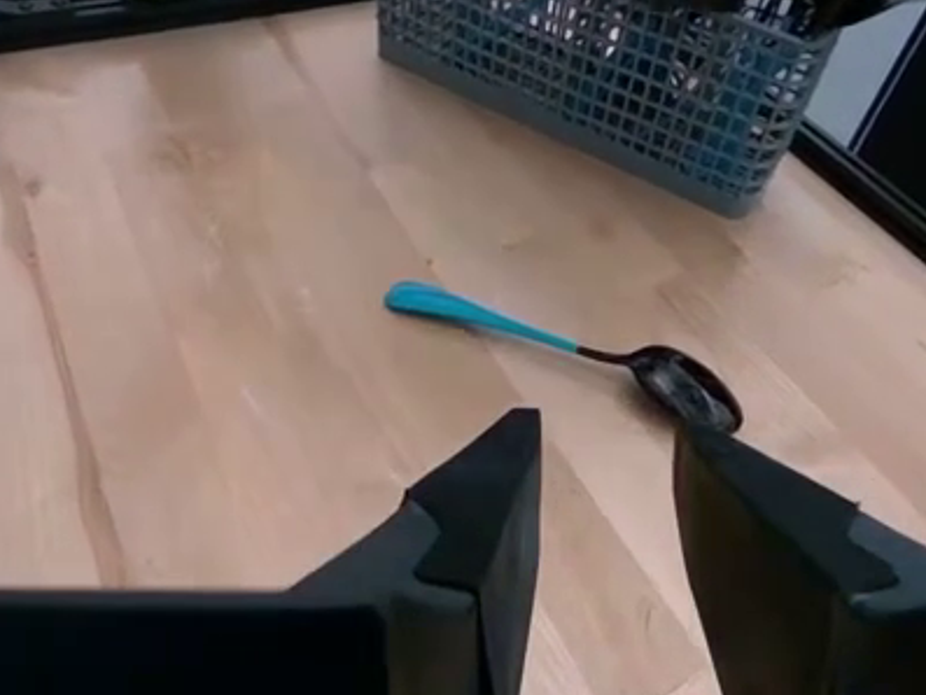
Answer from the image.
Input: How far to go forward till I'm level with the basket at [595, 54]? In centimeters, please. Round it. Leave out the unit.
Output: 41
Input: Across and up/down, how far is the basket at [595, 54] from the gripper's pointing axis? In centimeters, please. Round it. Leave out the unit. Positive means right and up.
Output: [2, 4]
